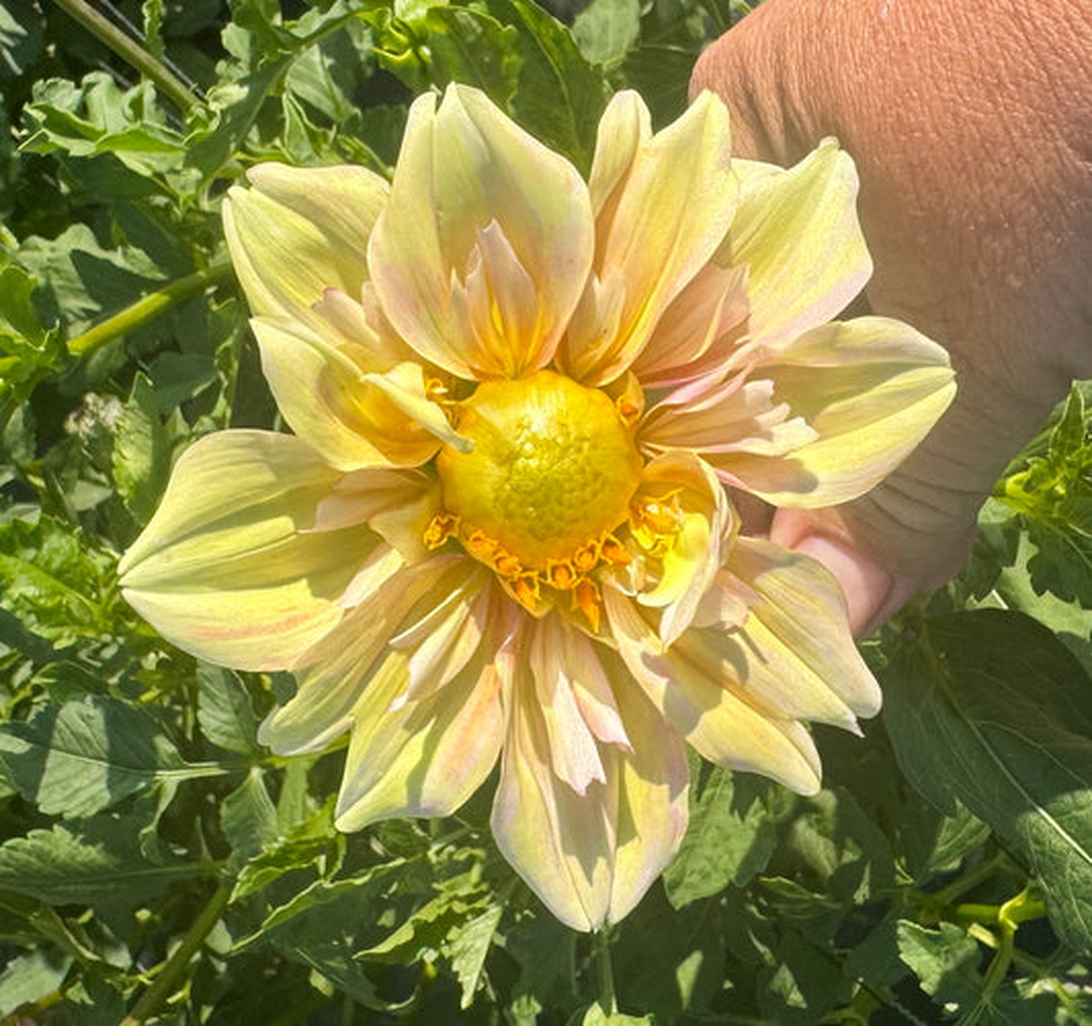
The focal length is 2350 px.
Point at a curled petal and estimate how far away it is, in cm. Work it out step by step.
Position in the image: (462, 238)
Opposite edges: (464, 87), (496, 375)
Size in the image = sqrt((496 - 464)^2 + (375 - 87)^2) = 290 px
True size: about 3.8 cm
Depth = focal length * true size / size in the image = 2350 * 3.8 / 290 = 30.8 cm
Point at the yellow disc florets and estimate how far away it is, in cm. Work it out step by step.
Position in the image: (539, 484)
Opposite edges: (535, 607), (537, 373)
Size in the image = sqrt((537 - 535)^2 + (607 - 373)^2) = 234 px
True size: about 3.3 cm
Depth = focal length * true size / size in the image = 2350 * 3.3 / 234 = 33.1 cm
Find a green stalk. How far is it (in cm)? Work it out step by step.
Position in the image: (148, 308)
Opposite edges: (68, 351), (230, 263)
Size in the image = sqrt((230 - 68)^2 + (351 - 263)^2) = 184 px
True size: about 3.3 cm
Depth = focal length * true size / size in the image = 2350 * 3.3 / 184 = 42.1 cm
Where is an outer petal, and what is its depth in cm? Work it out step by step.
Position in the image: (652, 222)
Opposite edges: (601, 383), (705, 93)
Size in the image = sqrt((705 - 601)^2 + (383 - 93)^2) = 308 px
True size: about 4.2 cm
Depth = focal length * true size / size in the image = 2350 * 4.2 / 308 = 32.0 cm
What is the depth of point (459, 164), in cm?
30.8
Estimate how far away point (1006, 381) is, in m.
0.354
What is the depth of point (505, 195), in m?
0.312
